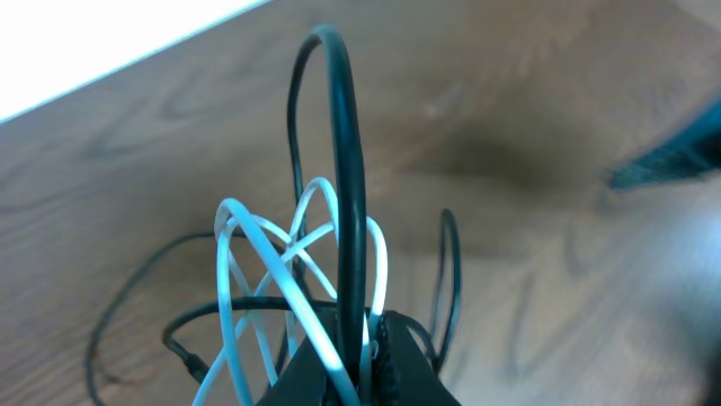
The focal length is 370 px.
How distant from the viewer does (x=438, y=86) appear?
507 mm

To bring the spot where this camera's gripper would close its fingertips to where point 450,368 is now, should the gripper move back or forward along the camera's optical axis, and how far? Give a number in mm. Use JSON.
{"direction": "forward", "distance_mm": 251}

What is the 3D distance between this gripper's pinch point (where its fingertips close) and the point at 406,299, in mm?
286

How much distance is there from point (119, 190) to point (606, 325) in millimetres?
538

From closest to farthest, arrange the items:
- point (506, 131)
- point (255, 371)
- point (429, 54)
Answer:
point (255, 371) < point (506, 131) < point (429, 54)

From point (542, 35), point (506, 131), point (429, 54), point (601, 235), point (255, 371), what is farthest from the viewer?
point (542, 35)

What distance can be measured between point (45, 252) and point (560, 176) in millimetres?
577

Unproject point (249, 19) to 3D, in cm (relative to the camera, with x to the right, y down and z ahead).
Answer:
(-16.7, -26.8, 53.1)

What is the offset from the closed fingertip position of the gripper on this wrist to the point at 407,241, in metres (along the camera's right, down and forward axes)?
(0.048, 0.009, 0.304)

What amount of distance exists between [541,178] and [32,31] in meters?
0.590

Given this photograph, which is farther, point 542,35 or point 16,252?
point 542,35

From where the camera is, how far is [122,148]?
41.7 centimetres

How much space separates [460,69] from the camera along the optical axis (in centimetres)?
52.6

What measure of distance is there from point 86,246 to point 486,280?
0.411 m

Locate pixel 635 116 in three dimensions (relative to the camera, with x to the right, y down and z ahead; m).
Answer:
(0.389, -0.123, 0.518)

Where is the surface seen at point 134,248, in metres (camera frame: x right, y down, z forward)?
(-0.232, 0.046, 0.367)

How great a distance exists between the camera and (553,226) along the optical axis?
426mm

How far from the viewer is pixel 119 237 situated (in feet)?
1.218

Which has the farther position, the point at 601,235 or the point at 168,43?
the point at 168,43

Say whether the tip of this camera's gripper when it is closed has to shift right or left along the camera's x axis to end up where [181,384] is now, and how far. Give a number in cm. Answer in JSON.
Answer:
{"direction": "left", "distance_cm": 15.9}

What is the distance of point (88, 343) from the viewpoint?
32.6 cm

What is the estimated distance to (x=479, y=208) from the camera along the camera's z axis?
1.400ft

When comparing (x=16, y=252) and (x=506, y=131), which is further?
(x=506, y=131)

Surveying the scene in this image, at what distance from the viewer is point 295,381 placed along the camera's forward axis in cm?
6.0

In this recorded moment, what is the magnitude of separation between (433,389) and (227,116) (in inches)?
17.85

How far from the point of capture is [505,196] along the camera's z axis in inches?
17.19

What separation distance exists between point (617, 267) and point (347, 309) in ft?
1.464
